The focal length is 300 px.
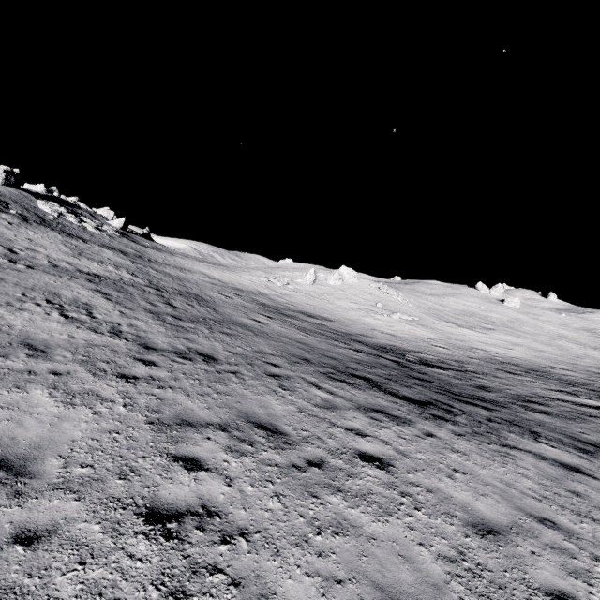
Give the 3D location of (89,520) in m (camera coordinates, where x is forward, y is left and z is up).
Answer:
(3.62, 2.54, -2.66)

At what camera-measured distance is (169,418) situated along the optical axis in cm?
600

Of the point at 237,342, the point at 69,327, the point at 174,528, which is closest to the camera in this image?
the point at 174,528

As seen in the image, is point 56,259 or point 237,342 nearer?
point 237,342

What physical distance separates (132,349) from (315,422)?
5.71m

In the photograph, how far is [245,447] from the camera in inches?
225

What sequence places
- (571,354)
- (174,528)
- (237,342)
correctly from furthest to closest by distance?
(571,354) > (237,342) > (174,528)

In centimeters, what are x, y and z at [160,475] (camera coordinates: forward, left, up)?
(455, 211, -266)

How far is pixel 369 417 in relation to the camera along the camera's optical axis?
8414 millimetres

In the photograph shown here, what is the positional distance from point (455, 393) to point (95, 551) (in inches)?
551

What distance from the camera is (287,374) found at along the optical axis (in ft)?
33.1

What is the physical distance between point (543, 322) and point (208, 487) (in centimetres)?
7313

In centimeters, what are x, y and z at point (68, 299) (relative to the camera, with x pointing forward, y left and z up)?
(1141, 879, 2)

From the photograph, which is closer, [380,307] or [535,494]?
[535,494]

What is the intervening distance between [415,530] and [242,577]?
9.45 ft

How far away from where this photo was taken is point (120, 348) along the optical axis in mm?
8656

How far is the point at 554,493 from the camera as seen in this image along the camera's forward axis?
22.7ft

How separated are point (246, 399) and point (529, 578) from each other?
592 cm

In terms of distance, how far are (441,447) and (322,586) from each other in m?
5.38

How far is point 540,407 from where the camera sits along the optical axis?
47.9ft

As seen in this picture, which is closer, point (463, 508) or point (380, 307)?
point (463, 508)

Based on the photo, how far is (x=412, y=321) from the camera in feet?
121

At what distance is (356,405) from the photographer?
9023mm
